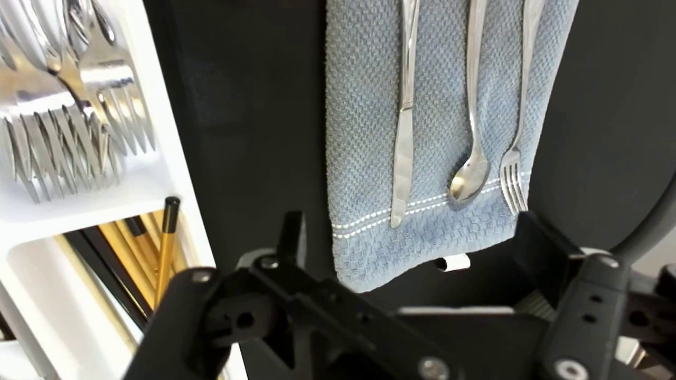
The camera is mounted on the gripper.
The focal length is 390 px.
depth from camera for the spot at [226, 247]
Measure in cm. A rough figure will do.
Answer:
Depth: 29 centimetres.
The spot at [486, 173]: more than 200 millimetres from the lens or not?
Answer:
Yes
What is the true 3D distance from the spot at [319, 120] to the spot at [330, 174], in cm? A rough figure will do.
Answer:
They're about 4 centimetres apart.
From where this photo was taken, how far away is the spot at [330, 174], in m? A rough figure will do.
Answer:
The spot at [330, 174] sits about 0.29 metres away.
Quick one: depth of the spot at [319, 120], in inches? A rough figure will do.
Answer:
Estimated at 11 inches.
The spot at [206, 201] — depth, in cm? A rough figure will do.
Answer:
It's roughly 27 centimetres from the lens.
